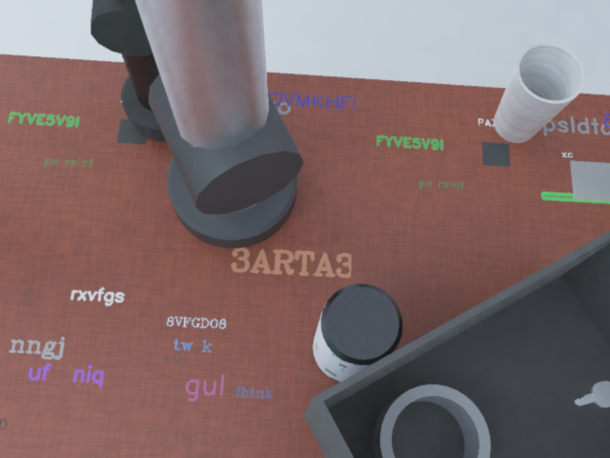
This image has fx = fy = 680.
The can at (356,330) lies at a distance from the cup at (546,81) of about 35.1 cm.
Of pixel (494,351) and the can at (356,330), the one nearer the lens is the can at (356,330).
From the lens, the cup at (546,81) is about 69.6 cm away.
